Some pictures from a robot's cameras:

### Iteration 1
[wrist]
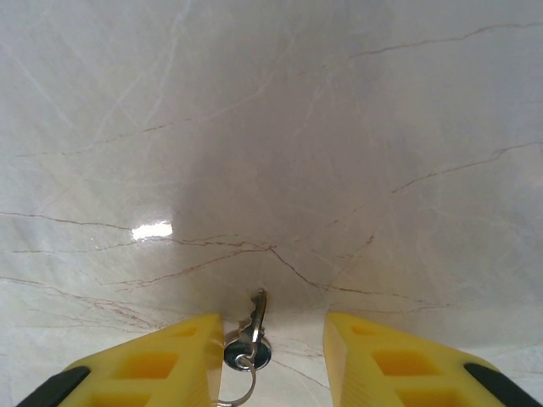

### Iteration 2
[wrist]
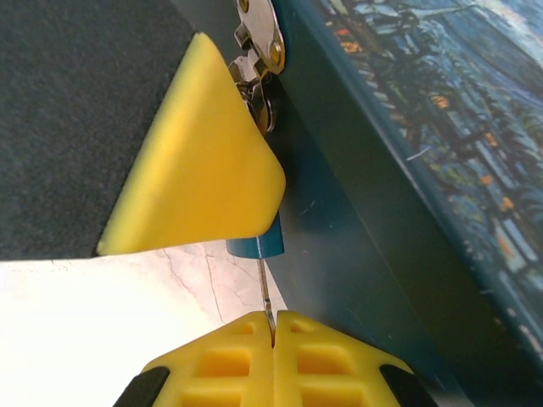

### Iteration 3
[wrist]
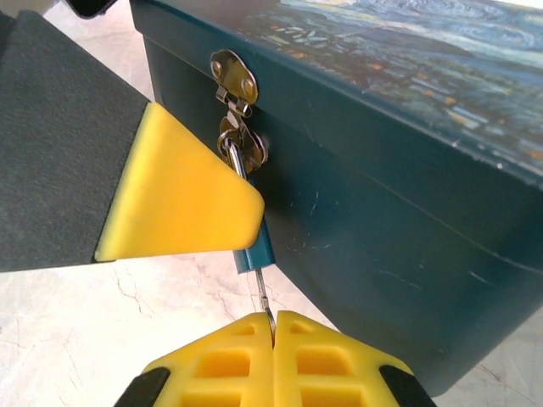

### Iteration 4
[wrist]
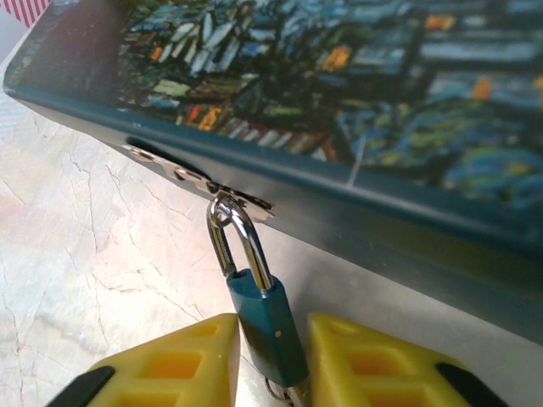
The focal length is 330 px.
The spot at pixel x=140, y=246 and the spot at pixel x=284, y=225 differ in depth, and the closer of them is the spot at pixel x=284, y=225.
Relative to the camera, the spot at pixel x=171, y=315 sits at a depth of 0.131 meters.
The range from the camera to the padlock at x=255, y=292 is 0.084 meters.
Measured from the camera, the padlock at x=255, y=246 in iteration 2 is 0.076 meters away.
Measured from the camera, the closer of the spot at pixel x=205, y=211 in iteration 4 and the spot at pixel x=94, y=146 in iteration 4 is the spot at pixel x=205, y=211 in iteration 4.
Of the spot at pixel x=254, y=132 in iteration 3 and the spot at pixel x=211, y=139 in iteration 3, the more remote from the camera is the spot at pixel x=211, y=139 in iteration 3.
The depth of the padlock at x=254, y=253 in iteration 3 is 0.103 meters.
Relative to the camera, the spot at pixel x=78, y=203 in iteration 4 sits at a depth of 0.200 meters.
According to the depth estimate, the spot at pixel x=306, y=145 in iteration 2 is 0.077 meters from the camera.
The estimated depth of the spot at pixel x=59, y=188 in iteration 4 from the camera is 0.221 meters.
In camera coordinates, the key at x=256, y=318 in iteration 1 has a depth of 0.091 meters.
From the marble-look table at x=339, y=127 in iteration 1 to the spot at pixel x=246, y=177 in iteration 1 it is 0.023 meters.
